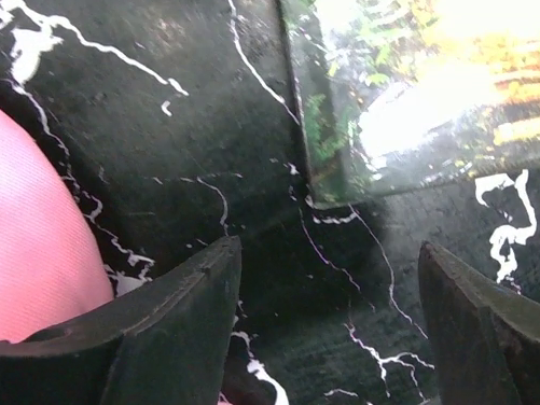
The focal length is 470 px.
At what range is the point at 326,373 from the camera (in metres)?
0.19

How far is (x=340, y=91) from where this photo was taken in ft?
0.50

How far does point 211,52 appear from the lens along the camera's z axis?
15.5 centimetres

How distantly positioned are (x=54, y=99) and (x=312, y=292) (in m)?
0.11

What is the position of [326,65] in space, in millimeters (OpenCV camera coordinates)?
(19, -45, 151)

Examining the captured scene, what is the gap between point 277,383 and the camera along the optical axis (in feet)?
0.61

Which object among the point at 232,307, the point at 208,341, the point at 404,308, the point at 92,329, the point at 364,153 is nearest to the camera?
the point at 92,329

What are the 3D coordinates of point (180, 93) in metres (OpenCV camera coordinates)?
(-0.029, -0.036, 0.158)

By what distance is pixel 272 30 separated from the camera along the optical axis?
0.504 feet

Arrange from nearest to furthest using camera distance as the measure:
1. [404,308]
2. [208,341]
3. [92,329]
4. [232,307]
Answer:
[92,329]
[208,341]
[232,307]
[404,308]

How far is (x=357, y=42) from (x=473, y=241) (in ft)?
0.29

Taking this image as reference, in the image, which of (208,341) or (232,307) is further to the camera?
(232,307)

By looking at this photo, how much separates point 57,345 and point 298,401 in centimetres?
14.0

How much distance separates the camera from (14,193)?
0.427 feet

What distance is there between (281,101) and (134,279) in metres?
0.08

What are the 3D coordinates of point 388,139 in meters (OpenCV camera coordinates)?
(0.041, -0.022, 0.157)

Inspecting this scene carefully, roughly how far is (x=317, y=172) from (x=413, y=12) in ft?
0.20

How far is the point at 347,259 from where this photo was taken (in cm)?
17.5

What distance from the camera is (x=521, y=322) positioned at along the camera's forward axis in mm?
76

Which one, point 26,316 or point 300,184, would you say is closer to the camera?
point 26,316

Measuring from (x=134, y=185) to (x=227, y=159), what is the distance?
0.107ft

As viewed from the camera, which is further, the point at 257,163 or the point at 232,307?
the point at 257,163

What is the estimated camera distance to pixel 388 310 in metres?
0.18
